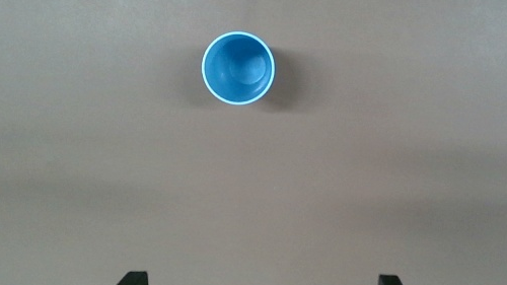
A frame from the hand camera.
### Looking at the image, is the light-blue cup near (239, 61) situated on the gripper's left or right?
Hmm, left.

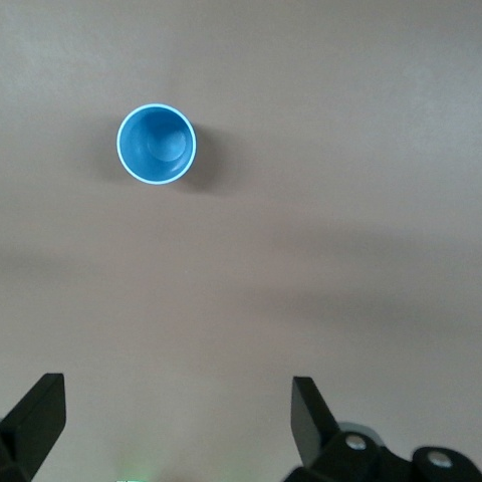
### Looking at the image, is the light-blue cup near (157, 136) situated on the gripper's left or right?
Hmm, left.

